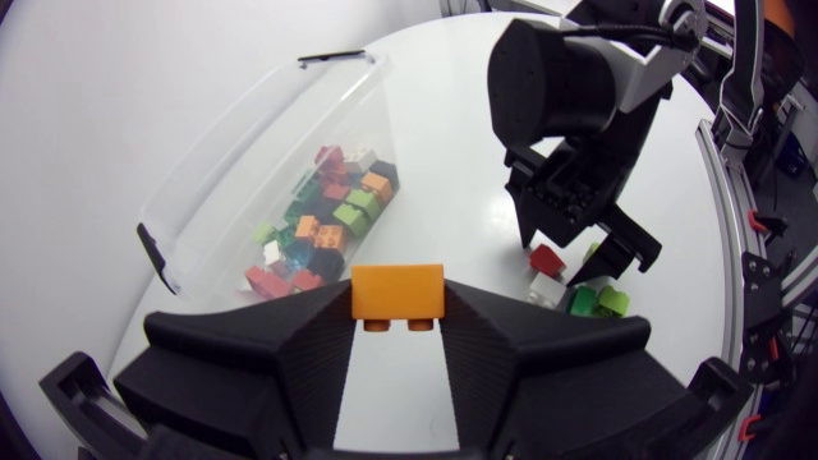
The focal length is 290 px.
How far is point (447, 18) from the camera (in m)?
0.793
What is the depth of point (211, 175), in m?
0.293
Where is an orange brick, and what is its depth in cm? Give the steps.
Position in the image: (398, 288)
Opposite edges: (397, 263), (397, 320)
Span in pixels = 320 - 263 = 57 px
Physical span ≈ 1.9 cm
Distance = focal length · physical span / span in pixels = 290 · 1.9 / 57 = 9.7 cm
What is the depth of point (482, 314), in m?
0.060
